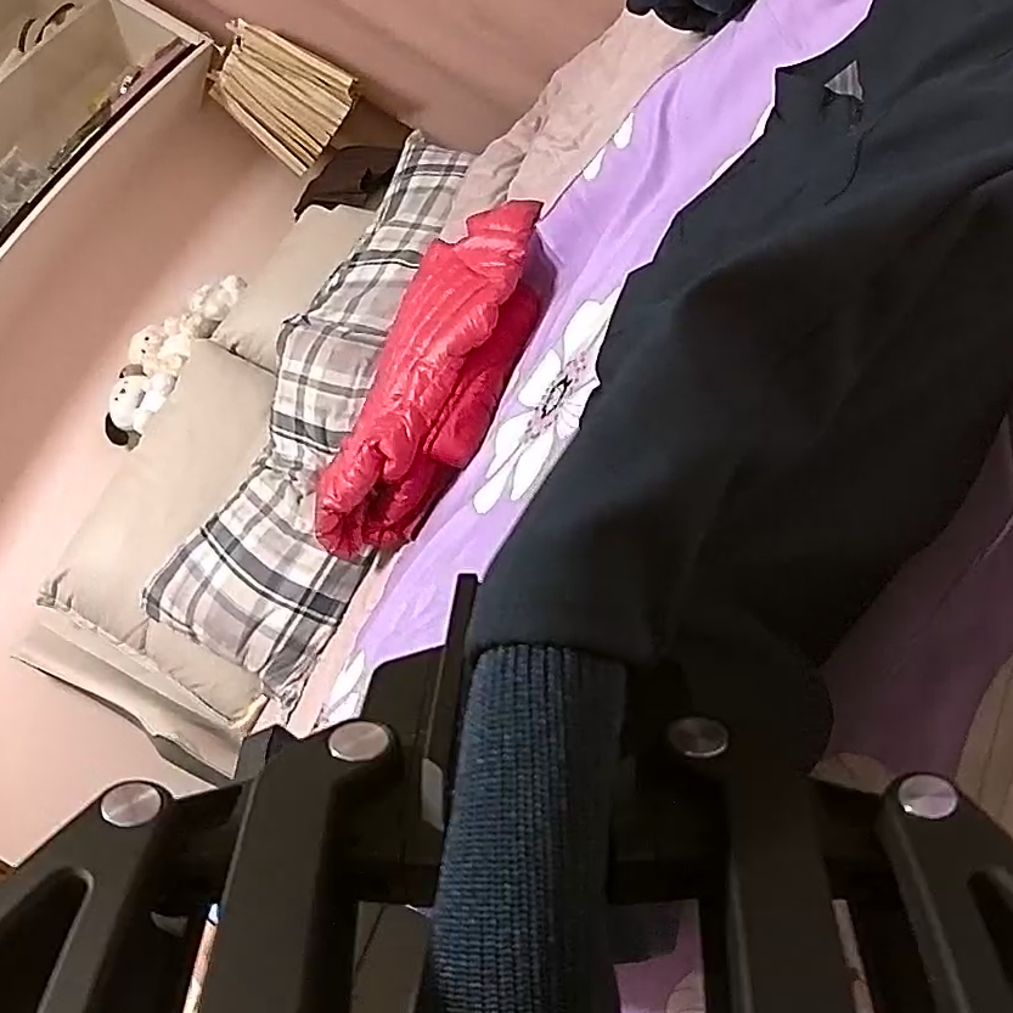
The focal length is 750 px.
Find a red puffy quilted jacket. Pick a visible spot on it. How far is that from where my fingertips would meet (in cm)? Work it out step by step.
Where the fingertips would meet: at (536, 611), depth ≈ 12.9 cm
Red puffy quilted jacket: at (443, 356), depth ≈ 100.2 cm
Ahead = object depth − fingertip depth = 100.2 − 12.9 = 87.3 cm
Right of the fingertips ≈ -11.8 cm
Down from the fingertips ≈ -10.2 cm
Distance = √(ahead² + right² + down²) = √(87.3² + (-11.8)² + (-10.2)²) = 88.7 cm
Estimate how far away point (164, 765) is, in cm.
142.8
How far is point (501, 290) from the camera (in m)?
1.032
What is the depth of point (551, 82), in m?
1.645
